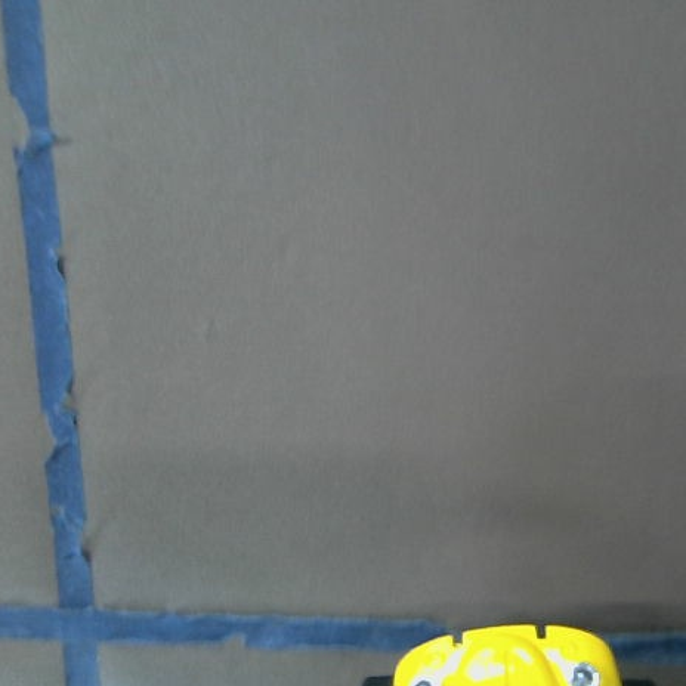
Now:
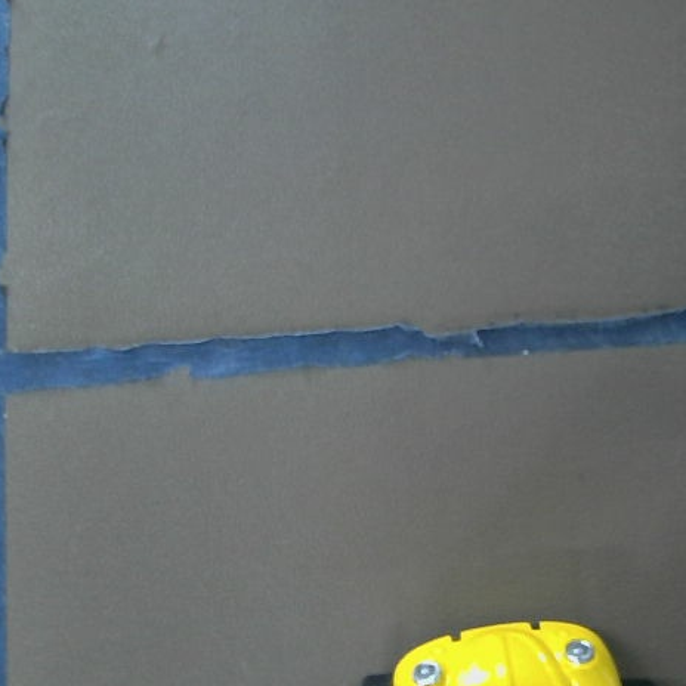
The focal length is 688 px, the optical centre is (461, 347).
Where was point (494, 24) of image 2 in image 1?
[539, 334]
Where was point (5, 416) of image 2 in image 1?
[98, 658]
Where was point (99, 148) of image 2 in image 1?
[160, 435]
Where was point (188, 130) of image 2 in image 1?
[239, 424]
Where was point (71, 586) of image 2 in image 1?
out of view
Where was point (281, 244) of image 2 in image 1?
[323, 538]
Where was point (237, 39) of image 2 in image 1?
[283, 334]
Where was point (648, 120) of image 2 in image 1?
[685, 447]
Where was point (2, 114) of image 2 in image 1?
[71, 395]
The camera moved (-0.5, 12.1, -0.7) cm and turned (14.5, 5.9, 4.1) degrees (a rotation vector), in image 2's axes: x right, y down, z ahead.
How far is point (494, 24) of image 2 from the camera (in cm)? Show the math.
Same point in image 1: (539, 334)
Lens distortion: small
With the camera's turn undone = (539, 334) rotated by (-14.5, -5.9, -4.1) degrees = (474, 507)
Parallax in y = 507 - 24 = 483 px
Pixels from centre = 507 - 347 = 160 px
Depth = (focal length · move down - pixels from centre · move ahead) / parallax = (688 · 12.1 - 160 · (-0.7)) / 483 = (8324.8 - (-112)) / 483 = 8436.8 / 483 = 17.5 cm
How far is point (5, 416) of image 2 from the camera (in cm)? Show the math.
Same point in image 1: (98, 658)
Lens distortion: small
With the camera's turn undone = (98, 658) rotated by (-14.5, -5.9, -4.1) degrees = (-41, 972)
Parallax in y = 972 - 416 = 556 px
Pixels from centre = 972 - 347 = 625 px
Depth = (focal length · move down - pixels from centre · move ahead) / parallax = (688 · 12.1 - 625 · (-0.7)) / 556 = (8324.8 - (-437.5)) / 556 = 8762.3 / 556 = 15.8 cm
